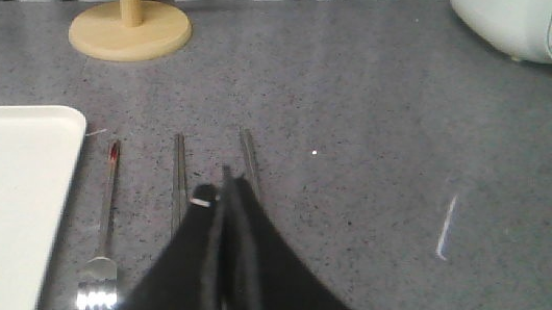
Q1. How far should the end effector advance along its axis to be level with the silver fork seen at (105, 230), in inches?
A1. Roughly 8.4 in.

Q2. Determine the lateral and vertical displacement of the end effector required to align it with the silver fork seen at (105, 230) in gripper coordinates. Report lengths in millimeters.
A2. Go 84 mm to the left and 161 mm down.

